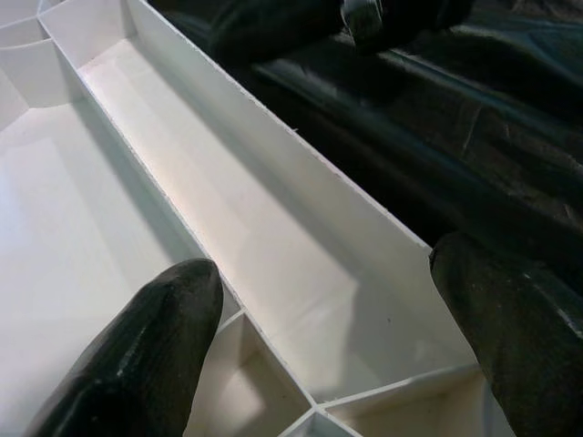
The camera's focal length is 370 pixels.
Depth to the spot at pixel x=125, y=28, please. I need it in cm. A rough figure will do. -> 24cm
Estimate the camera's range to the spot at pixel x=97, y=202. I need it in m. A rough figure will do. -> 0.16m
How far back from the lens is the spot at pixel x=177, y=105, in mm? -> 209mm
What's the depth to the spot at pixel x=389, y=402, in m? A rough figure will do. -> 0.10m
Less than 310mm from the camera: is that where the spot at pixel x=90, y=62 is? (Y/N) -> Y
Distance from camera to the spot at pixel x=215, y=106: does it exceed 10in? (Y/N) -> N
